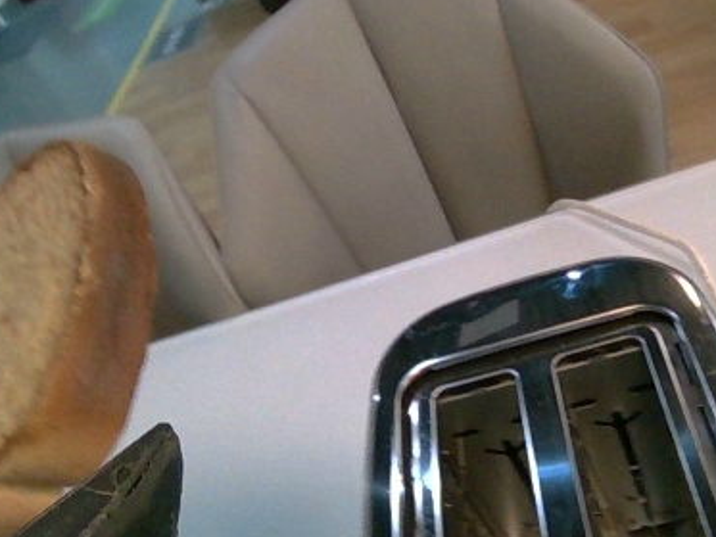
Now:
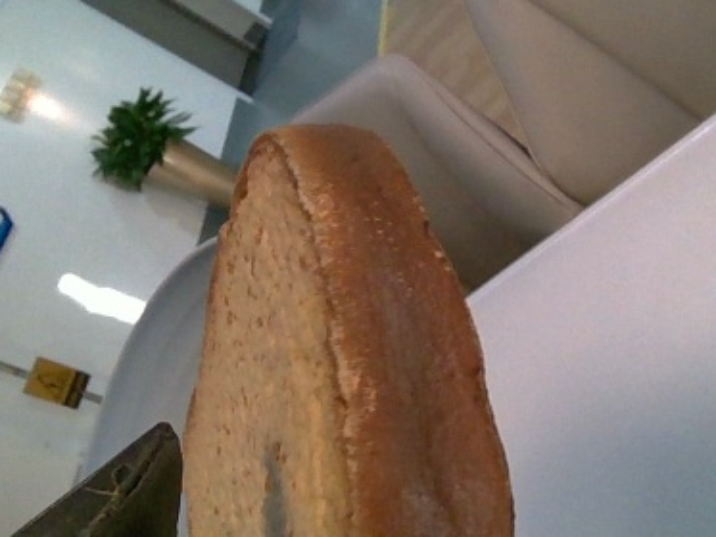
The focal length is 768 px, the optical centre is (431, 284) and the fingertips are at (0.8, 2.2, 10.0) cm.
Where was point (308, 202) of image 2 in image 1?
[89, 187]
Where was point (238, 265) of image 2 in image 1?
[2, 213]
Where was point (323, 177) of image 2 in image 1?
[101, 177]
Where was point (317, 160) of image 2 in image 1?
[99, 165]
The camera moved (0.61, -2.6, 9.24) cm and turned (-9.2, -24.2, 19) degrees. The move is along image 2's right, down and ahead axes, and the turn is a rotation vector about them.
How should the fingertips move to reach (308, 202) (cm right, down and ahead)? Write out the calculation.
In image 1: (89, 187)
Lens distortion: small
Corrected for the turn = (89, 187) rotated by (9.2, 24.2, -19) degrees = (394, 132)
Disparity in x = 394 - 308 = 86 px
Pixels from centre = 394 - 431 = -37 px
Depth = (focal length × move right - pixels from centre × move ahead) / disparity = (768 × 0.61 - (-37) × 9.24) / 86 = (468.48 - (-341.88)) / 86 = 810.36 / 86 = 9.4 cm
Right of the camera = (x - centre x) × depth / focal length = (308 - 431) × 9.4 / 768 = -1.5 cm
Down from the camera = (y - centre y) × depth / focal length = (202 - 284) × 9.4 / 768 = -1.0 cm
From the fingertips = (right, down, depth) - fingertips = (-1.5, -1.0, 9.4) - (0.8, 2.2, 10.0) = (-2.3, -3.2, -0.6) cm
Between the fingers? no
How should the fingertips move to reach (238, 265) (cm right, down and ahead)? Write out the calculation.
In image 1: (2, 213)
Lens distortion: small
Corrected for the turn = (2, 213) rotated by (9.2, 24.2, -19) degrees = (338, 182)
Disparity in x = 338 - 238 = 100 px
Pixels from centre = 338 - 431 = -93 px
Depth = (focal length × move right - pixels from centre × move ahead) / disparity = (768 × 0.61 - (-93) × 9.24) / 100 = (468.48 - (-859.32)) / 100 = 1327.8 / 100 = 13.3 cm
Right of the camera = (x - centre x) × depth / focal length = (238 - 431) × 13.3 / 768 = -3.3 cm
Down from the camera = (y - centre y) × depth / focal length = (265 - 284) × 13.3 / 768 = -0.3 cm
From the fingertips = (right, down, depth) - fingertips = (-3.3, -0.3, 13.3) - (0.8, 2.2, 10.0) = (-4.1, -2.5, 3.3) cm
Between the fingers? no
